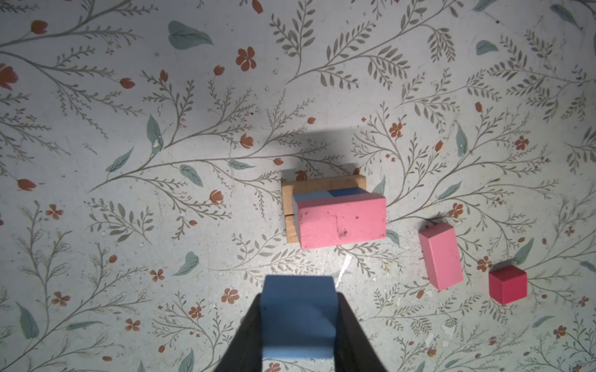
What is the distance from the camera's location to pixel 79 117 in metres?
0.16

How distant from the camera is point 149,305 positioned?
19.7cm

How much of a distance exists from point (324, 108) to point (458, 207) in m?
0.17

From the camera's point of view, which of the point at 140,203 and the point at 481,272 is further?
the point at 481,272

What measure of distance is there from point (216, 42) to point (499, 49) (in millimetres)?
252

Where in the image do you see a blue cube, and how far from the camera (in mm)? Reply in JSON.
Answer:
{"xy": [298, 316], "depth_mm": 81}

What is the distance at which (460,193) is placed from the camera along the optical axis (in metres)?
0.22

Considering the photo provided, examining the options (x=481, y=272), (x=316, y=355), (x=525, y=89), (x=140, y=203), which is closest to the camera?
(x=316, y=355)

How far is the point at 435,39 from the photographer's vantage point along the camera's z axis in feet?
0.60

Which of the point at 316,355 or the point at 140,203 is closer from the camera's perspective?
the point at 316,355

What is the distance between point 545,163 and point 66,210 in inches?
18.09

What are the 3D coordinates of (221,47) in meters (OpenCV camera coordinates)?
(-0.060, -0.102, 0.165)

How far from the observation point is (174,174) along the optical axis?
178 mm

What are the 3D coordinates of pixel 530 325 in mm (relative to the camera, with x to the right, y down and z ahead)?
(293, 165, 264)

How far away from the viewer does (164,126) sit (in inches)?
6.71

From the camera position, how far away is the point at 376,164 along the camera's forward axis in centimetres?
19.9

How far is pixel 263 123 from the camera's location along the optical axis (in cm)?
17.9

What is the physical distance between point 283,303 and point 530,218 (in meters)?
0.30
